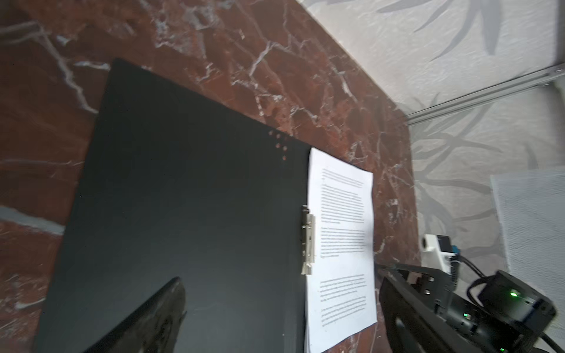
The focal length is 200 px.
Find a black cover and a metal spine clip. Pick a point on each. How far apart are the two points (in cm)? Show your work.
Black cover: at (191, 196), depth ≈ 21.7 cm
Metal spine clip: at (309, 219), depth ≈ 32.8 cm
Gap across the image ≈ 15.2 cm
Depth gap = 32.8 - 21.7 = 11.1 cm
Total distance = sqrt(gap across the image^2 + depth gap^2) = sqrt(15.2^2 + 11.1^2) = 18.8 cm
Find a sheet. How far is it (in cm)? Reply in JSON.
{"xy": [340, 282], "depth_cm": 36.1}
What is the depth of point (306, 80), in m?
0.382
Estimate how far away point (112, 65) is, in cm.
18.8
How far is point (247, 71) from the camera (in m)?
0.293
